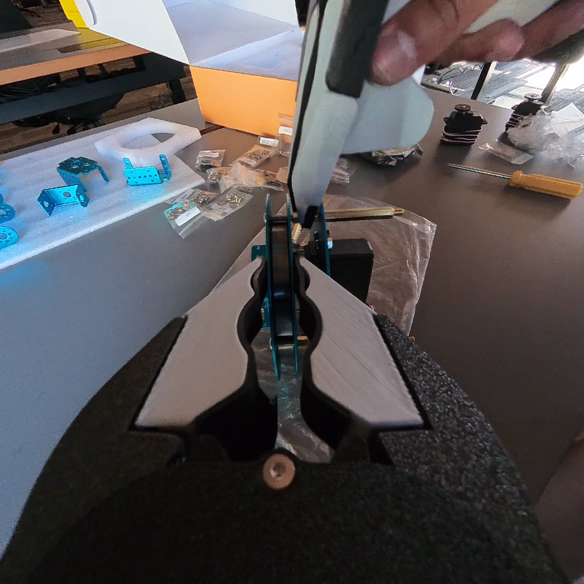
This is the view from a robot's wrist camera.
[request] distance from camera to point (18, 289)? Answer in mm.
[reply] ~276 millimeters
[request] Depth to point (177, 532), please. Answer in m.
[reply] ~0.044 meters
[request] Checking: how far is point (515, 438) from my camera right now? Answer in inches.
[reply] ~7.5 inches
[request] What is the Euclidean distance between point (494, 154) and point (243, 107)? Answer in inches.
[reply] ~15.0 inches
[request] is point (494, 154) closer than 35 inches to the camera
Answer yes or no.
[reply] yes
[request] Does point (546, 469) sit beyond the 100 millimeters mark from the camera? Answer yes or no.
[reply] yes
